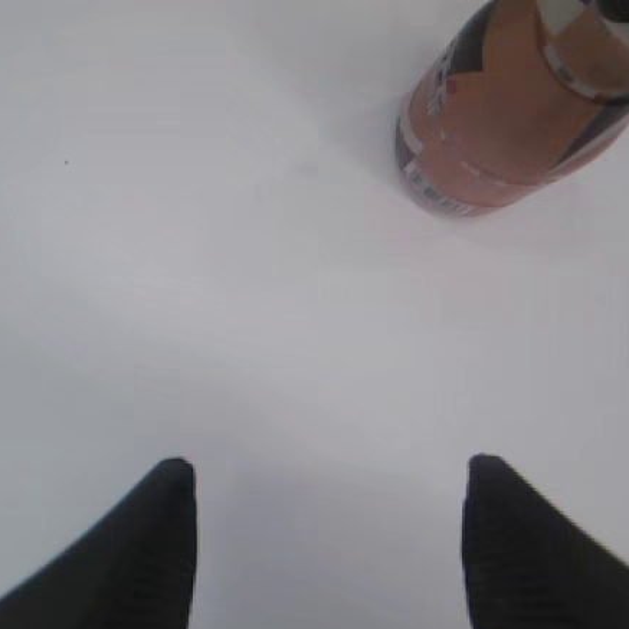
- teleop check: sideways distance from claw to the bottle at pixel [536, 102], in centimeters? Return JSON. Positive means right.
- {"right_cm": 5.3}
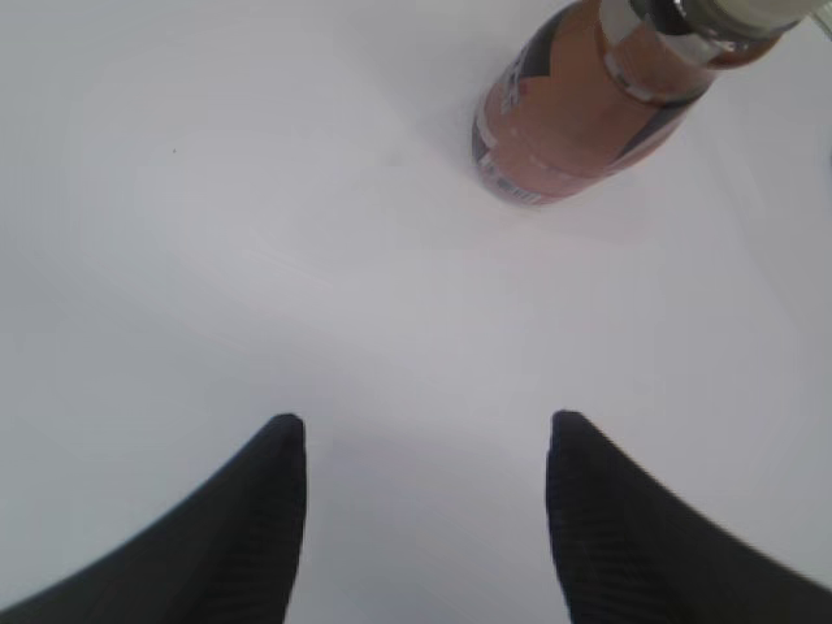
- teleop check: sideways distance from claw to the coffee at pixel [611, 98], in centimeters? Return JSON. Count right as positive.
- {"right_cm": 5.2}
